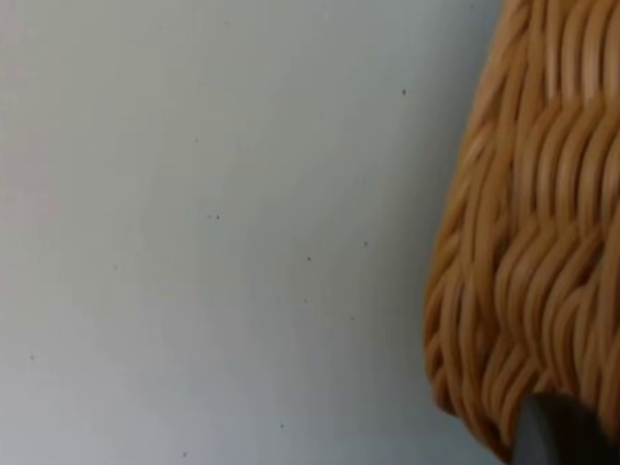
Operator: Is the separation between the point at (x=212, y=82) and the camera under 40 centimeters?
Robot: yes
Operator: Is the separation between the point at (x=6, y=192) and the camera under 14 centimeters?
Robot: no
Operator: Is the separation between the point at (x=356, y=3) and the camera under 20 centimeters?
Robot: no
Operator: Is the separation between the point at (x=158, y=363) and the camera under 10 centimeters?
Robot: no
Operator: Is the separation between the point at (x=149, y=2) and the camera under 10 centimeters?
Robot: no
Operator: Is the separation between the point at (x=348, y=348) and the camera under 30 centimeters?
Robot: yes
